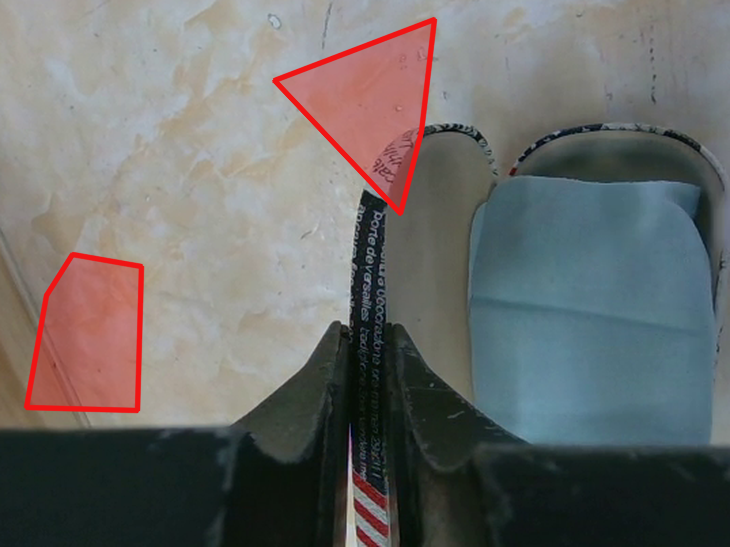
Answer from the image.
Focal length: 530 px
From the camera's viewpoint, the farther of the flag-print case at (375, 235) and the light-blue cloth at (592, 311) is the light-blue cloth.
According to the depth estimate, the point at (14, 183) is 281 mm from the camera.
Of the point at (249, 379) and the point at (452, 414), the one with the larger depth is the point at (249, 379).
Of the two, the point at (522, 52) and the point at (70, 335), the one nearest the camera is the point at (522, 52).
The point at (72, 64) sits 240 mm from the camera.
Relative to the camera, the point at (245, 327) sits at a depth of 244 mm.
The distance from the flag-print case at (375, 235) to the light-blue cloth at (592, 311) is 68 mm.
